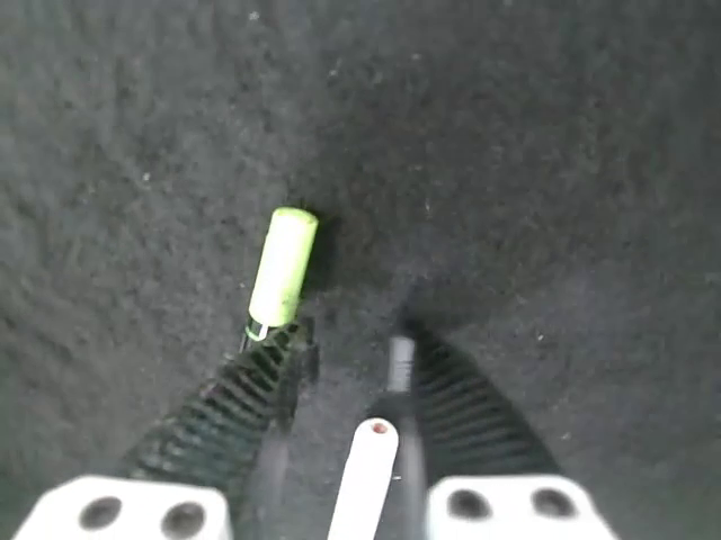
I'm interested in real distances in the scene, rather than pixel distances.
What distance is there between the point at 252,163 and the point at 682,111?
88mm

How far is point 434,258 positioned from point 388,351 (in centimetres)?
2.9

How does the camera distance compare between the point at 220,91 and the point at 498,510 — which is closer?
the point at 498,510

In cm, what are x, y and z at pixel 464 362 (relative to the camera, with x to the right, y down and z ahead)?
(2.4, 2.1, 11.0)

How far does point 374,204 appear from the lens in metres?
0.114

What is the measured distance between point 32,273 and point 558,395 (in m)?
0.138

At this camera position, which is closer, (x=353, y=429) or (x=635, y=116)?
(x=635, y=116)

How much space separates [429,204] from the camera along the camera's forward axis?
0.374 ft

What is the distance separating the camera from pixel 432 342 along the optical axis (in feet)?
0.391

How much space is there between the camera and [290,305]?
121 mm

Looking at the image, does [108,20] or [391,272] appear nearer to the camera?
[108,20]

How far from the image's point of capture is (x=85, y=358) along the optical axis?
138 millimetres

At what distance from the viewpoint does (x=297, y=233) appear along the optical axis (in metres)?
0.111

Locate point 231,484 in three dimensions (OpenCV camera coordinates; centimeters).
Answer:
(-2.0, 3.5, 8.2)

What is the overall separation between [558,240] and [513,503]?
6.2 cm

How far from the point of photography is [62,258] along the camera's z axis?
0.124m

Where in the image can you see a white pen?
[363,478]

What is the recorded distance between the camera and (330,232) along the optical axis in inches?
4.65
